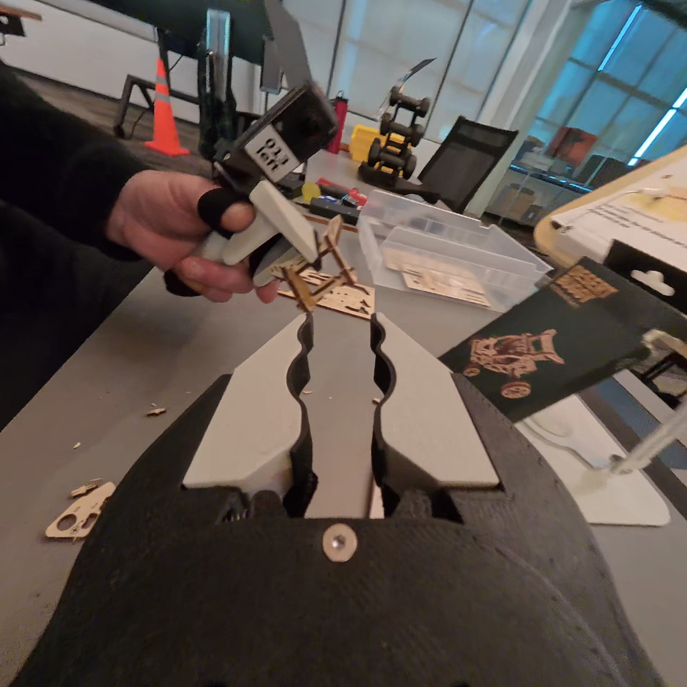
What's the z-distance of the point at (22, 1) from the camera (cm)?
Approx. 303.0 cm
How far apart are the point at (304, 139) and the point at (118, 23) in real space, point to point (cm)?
Approx. 551.0 cm
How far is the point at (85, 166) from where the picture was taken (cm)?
Approx. 22.1 cm
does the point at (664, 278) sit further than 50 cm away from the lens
Nope
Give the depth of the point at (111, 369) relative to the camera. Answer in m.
Approx. 0.238 m
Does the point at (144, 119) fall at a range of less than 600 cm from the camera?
Yep
